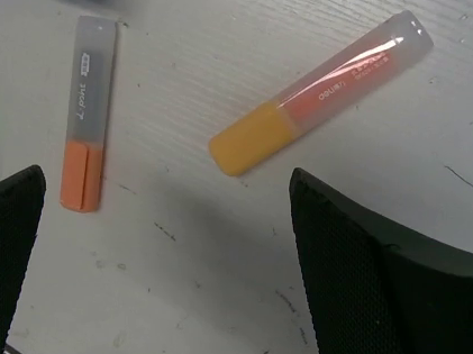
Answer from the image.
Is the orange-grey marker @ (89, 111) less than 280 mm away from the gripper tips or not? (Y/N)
Y
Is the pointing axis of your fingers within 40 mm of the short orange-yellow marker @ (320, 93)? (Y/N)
N
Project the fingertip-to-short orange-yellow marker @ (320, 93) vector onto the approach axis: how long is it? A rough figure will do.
66 mm
